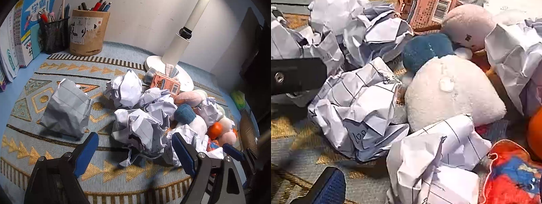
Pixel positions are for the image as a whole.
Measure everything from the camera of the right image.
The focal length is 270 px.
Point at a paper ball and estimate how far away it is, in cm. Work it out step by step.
Pixel: (437, 180)
Edges: (386, 164), (480, 185)
Size in pixels = sqrt((480 - 386)^2 + (185 - 164)^2) = 96 px
True size: about 4.8 cm
Depth = focal length * true size / size in pixels = 270 * 4.8 / 96 = 13.5 cm
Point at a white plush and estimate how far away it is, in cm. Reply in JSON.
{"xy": [450, 97], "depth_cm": 15.4}
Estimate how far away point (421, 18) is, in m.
0.226
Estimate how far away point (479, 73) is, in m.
0.165
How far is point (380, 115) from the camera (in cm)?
13.8
